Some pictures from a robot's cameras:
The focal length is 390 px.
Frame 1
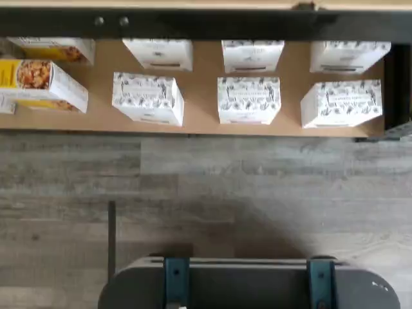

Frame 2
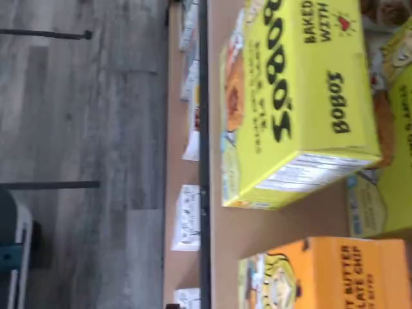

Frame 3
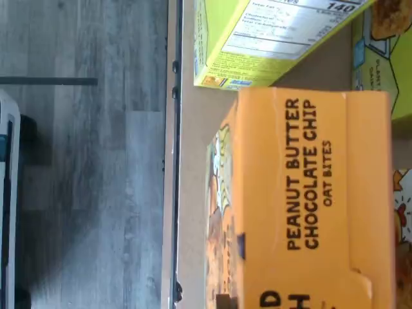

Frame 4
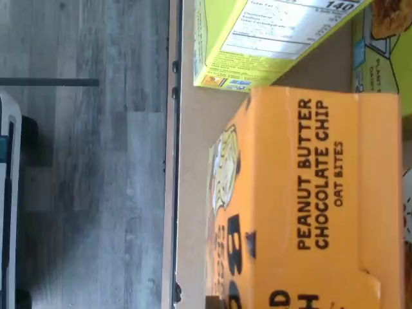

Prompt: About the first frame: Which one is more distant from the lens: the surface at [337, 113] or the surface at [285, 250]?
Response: The surface at [285, 250].

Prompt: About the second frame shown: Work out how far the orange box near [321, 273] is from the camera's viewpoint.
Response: 0.179 m.

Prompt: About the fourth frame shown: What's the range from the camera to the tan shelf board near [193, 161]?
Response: 0.268 m.

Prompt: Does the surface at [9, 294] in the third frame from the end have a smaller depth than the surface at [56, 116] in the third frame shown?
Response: Yep.

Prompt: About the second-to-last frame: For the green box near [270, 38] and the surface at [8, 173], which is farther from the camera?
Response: The surface at [8, 173].

